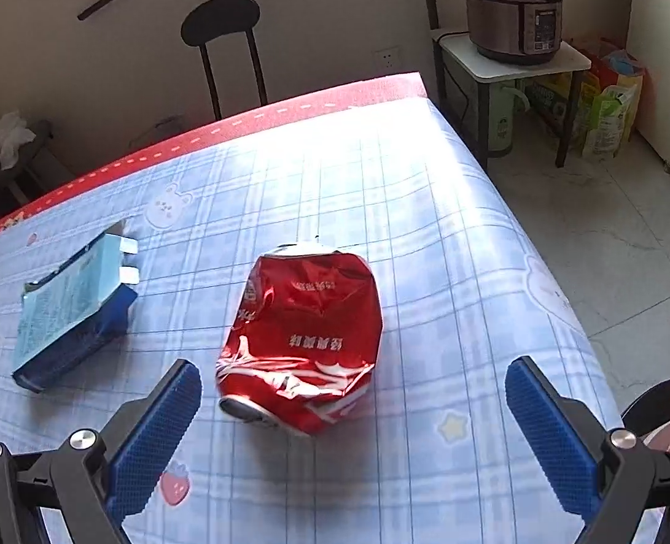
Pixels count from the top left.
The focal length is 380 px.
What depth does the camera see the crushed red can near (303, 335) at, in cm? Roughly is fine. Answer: The distance between the lens and the crushed red can near (303, 335) is 20 cm.
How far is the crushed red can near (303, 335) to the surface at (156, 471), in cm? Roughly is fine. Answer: The real-world distance between the crushed red can near (303, 335) and the surface at (156, 471) is approximately 13 cm.
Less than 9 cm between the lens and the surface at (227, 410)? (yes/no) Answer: no
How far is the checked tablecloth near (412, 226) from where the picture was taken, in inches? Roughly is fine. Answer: Measured from the camera, the checked tablecloth near (412, 226) is 10 in away.
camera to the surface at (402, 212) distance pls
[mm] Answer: From the lens, the surface at (402, 212) is about 257 mm away.
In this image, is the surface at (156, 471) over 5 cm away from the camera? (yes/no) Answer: yes
